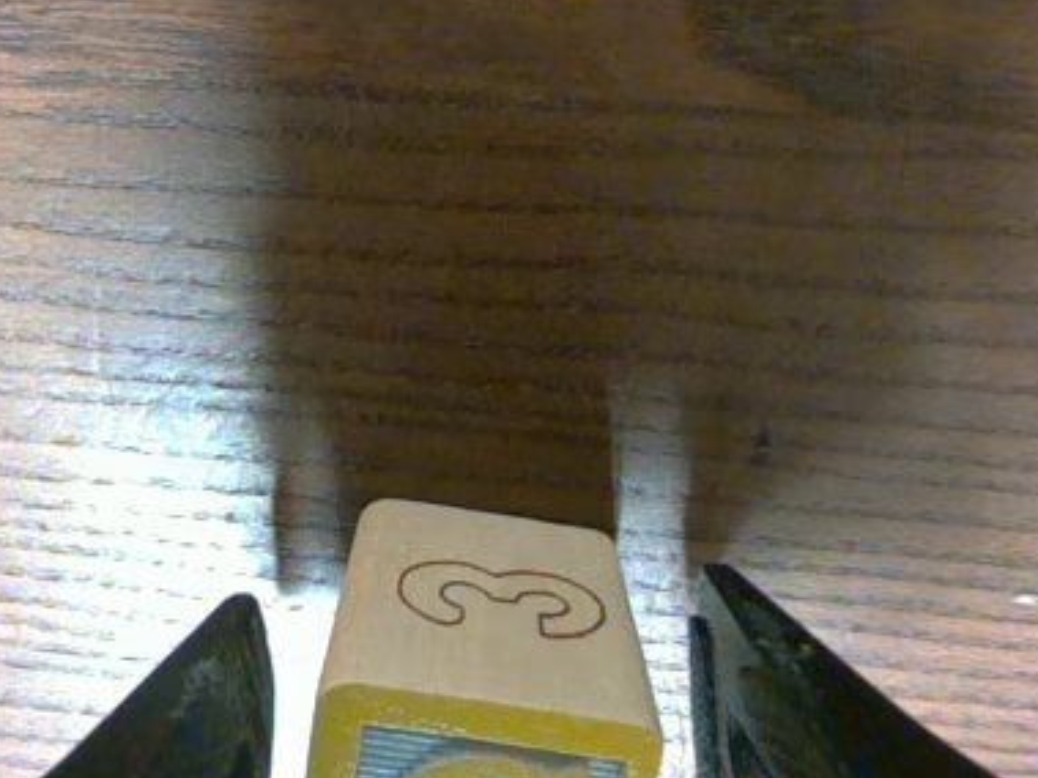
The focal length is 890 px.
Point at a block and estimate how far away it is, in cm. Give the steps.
Position in the image: (486, 727)
Opposite edges: (328, 660), (649, 696)
Apparent size = √((649 - 328)² + (696 - 660)²) = 323 px
Physical size ≈ 2.8 cm
Distance = focal length · physical size / apparent size = 890 · 2.8 / 323 = 7.7 cm
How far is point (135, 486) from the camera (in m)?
0.10
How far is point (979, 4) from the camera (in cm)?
8.3
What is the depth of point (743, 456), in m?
0.10
